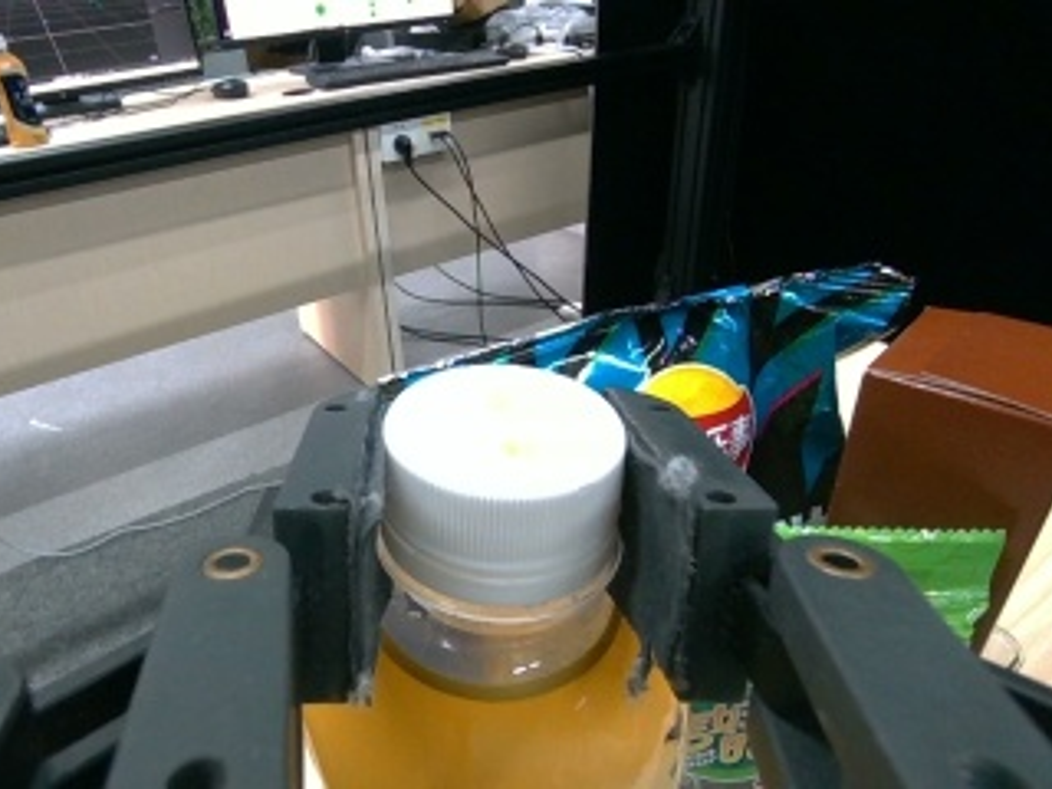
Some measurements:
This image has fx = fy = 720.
How wide is the white cap at (x=504, y=435), for grasping purposes?
24 mm
How far into the scene is the orange juice bottle at (x=507, y=708), counting from the camera?
80 mm
